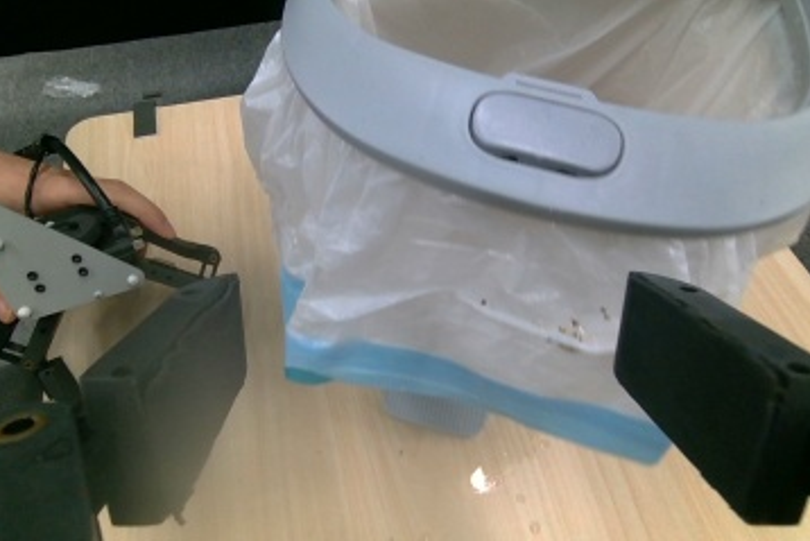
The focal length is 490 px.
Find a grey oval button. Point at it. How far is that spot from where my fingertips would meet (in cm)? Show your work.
Where the fingertips would meet: at (427, 297), depth ≈ 11.2 cm
Grey oval button: at (553, 136), depth ≈ 13.2 cm
Forward = object depth - fingertip depth = 13.2 - 11.2 = 2.0 cm
Right of the fingertips ≈ 3.6 cm
Down from the fingertips ≈ -4.2 cm
Distance = √(forward² + right² + down²) = √(2.0² + 3.6² + (-4.2)²) = 5.9 cm
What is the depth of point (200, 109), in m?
0.48
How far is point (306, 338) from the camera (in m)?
0.19
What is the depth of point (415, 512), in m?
0.31
